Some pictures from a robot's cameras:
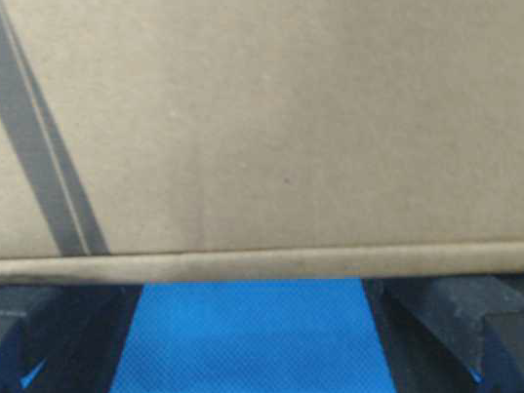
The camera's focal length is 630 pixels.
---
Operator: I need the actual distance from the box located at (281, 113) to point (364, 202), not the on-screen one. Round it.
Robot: About 0.02 metres apart.
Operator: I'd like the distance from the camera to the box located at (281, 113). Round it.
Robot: Depth: 0.09 metres.
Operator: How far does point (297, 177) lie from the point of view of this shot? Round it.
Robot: 0.09 metres, roughly.
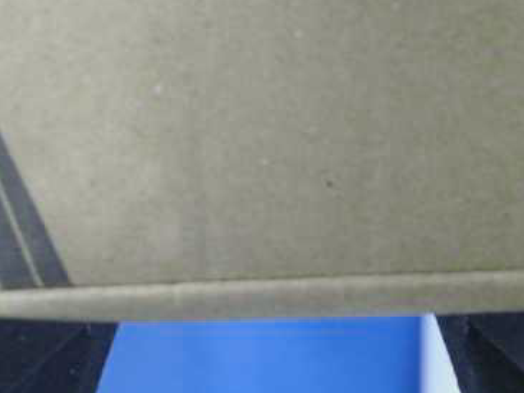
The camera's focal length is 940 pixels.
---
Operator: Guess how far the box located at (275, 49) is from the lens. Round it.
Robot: Its depth is about 0.09 metres.
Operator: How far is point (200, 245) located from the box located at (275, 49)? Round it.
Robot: My estimate is 0.02 metres.
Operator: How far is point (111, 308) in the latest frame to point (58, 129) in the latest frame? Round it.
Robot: Best guess: 0.02 metres.
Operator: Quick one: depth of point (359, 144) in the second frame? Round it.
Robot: The depth is 0.10 metres.
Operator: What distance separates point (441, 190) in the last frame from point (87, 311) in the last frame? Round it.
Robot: Close to 0.04 metres.
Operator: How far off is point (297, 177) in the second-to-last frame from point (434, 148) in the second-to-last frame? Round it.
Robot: I'd say 0.02 metres.
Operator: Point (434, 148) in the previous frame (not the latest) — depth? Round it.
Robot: The depth is 0.09 metres.
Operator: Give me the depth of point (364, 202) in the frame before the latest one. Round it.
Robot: The camera is 0.10 metres from point (364, 202) in the frame before the latest one.
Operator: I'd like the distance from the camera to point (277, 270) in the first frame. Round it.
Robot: That's 0.10 metres.
